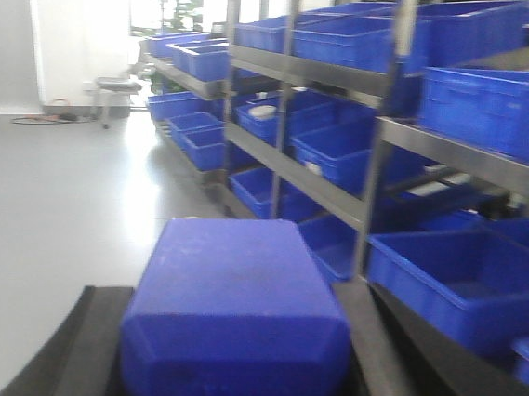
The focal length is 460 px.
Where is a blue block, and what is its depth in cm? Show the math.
Position in the image: (234, 323)
Edge pixels: (122, 323), (347, 323)
Size in the image = 347 − 122 = 225 px
True size ≈ 4.0 cm
Distance = focal length × true size / size in the image = 460 × 4.0 / 225 = 8.2 cm
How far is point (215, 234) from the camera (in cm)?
11.5
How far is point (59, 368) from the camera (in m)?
0.081
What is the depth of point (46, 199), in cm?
301.5
